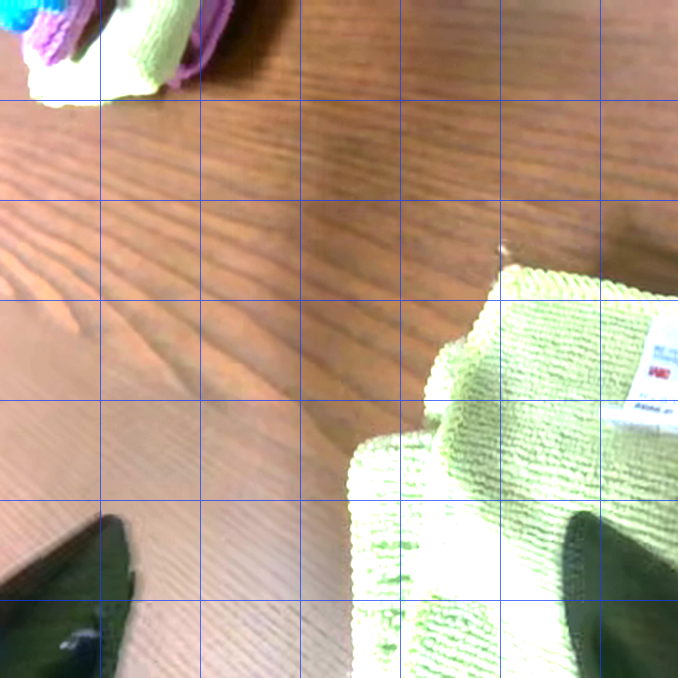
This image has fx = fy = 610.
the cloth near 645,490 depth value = 114 millimeters
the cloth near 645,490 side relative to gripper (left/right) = right
